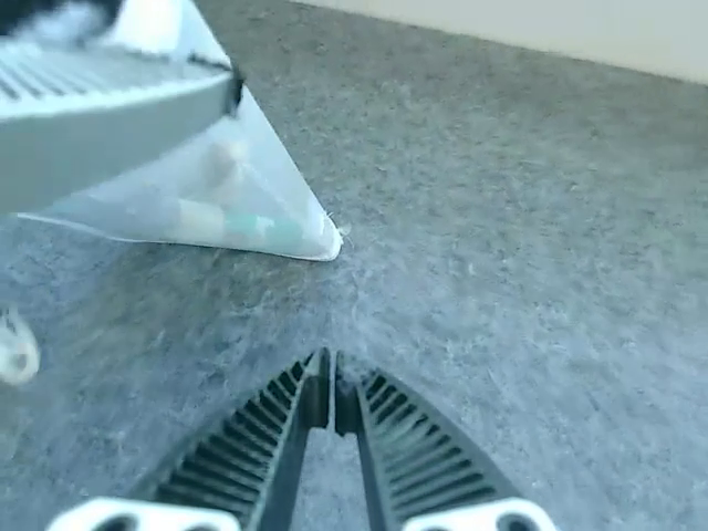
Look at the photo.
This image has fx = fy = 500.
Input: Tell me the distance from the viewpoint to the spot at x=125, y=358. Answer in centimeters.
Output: 25.4cm, roughly.
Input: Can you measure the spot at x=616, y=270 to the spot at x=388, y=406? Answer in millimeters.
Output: ~237mm
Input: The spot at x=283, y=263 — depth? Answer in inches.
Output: About 11.4in.
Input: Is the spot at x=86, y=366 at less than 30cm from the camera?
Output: Yes
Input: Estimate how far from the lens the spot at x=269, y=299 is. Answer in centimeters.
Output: Its depth is about 27.6cm.
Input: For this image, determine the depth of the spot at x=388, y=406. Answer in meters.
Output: It's about 0.107m away.
